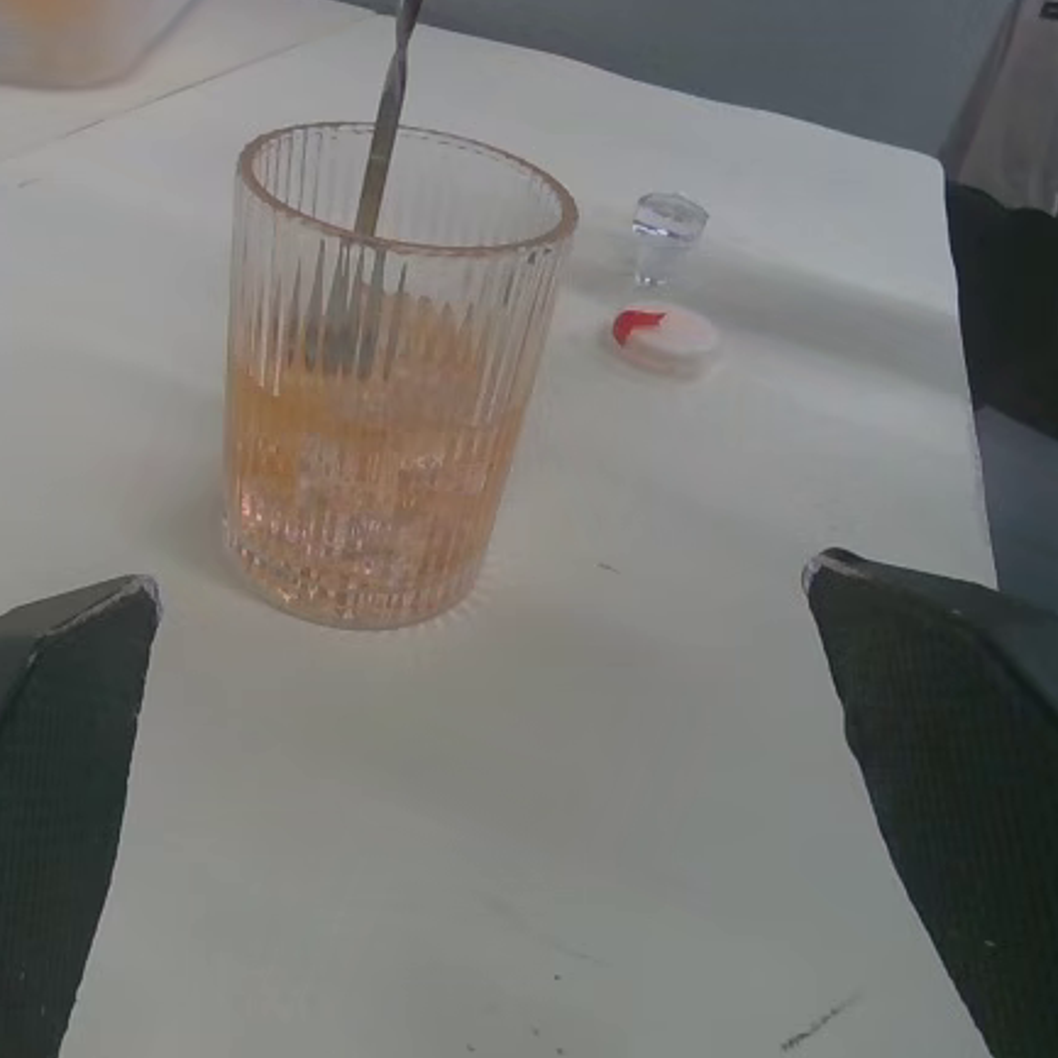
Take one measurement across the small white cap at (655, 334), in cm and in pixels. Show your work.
True size ≈ 3.7 cm
Edges: (616, 322), (714, 354)
Size in the image = √((714 - 616)² + (354 - 322)²) = 103 px
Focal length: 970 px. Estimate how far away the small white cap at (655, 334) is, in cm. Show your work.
Distance from the camera = focal length × true size / size in the image = 970 × 3.7 / 103 = 34.8 cm
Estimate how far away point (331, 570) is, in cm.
21.9
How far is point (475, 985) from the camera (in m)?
0.16
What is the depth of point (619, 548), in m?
0.26
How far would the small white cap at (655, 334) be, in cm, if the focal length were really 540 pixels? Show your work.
Distance from the camera = focal length × true size / size in the image = 540 × 3.7 / 103 = 19.4 cm
